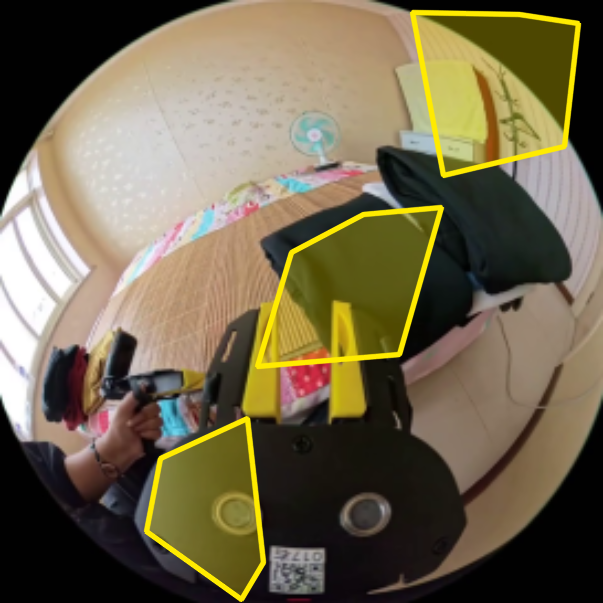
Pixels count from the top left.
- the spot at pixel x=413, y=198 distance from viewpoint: 0.21 m
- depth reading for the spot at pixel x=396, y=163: 0.23 m
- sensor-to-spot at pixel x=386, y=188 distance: 0.25 m
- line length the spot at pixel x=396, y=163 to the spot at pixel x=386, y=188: 0.06 m
